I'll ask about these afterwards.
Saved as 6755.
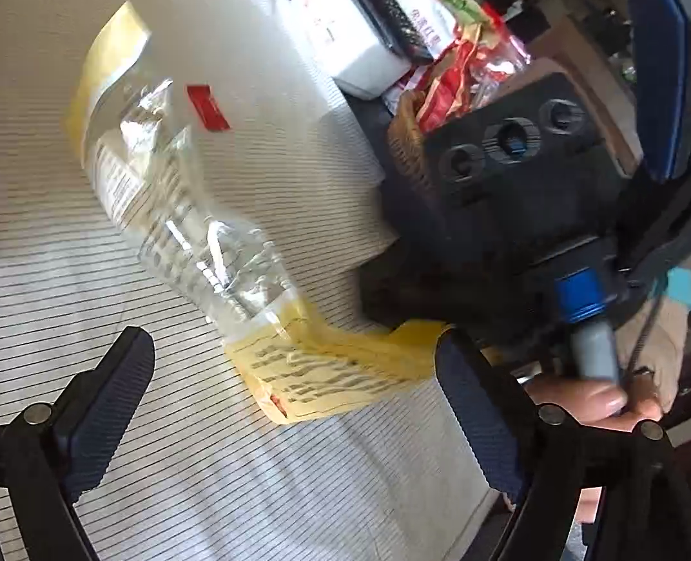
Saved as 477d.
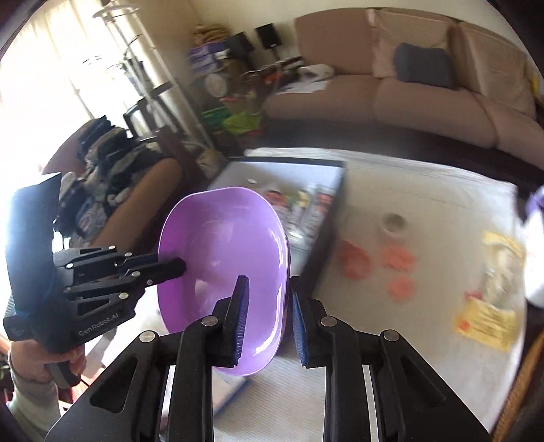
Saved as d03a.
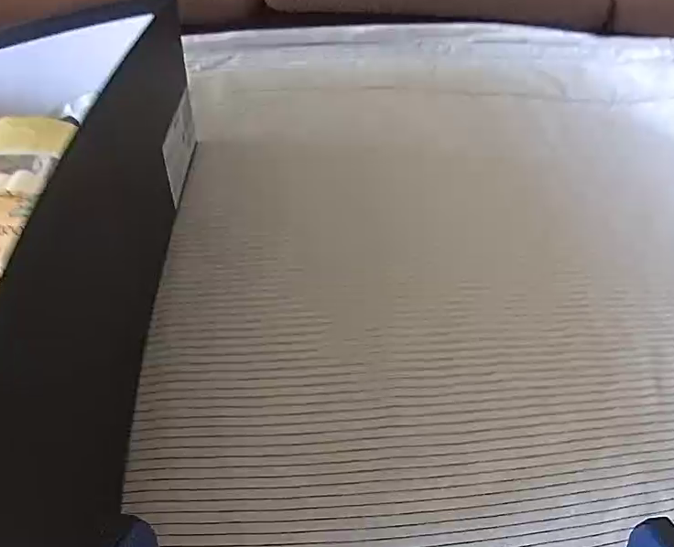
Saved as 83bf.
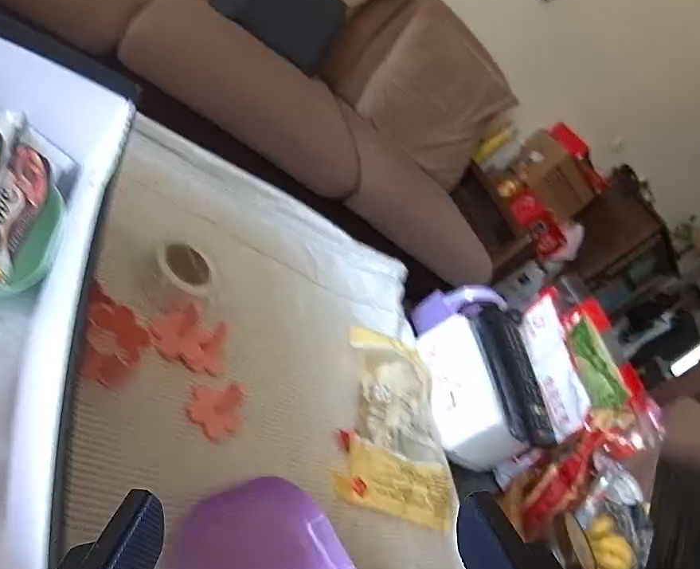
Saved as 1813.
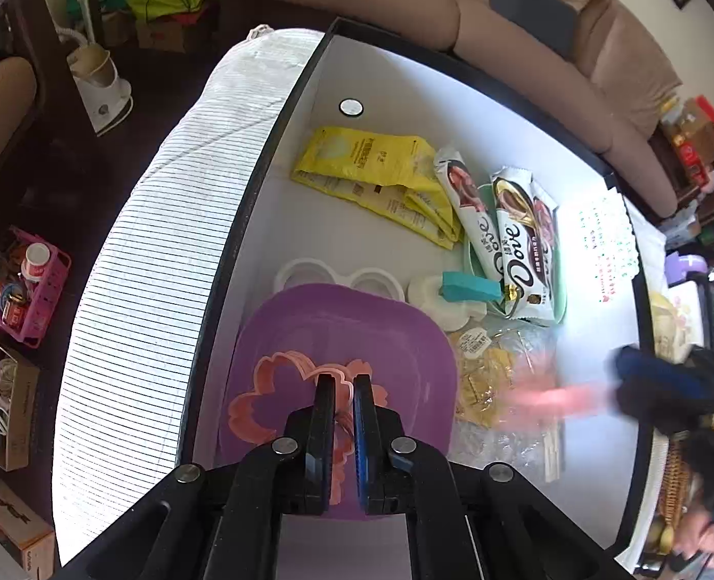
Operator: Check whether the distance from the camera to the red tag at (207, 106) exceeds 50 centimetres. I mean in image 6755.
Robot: No.
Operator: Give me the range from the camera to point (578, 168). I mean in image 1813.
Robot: 23.1 centimetres.
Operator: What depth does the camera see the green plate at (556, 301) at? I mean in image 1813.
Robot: 25.9 centimetres.
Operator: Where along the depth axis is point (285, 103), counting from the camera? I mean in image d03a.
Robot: 43.1 centimetres.
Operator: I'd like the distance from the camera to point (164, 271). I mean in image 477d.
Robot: 15.5 centimetres.
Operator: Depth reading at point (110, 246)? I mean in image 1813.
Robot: 18.0 centimetres.
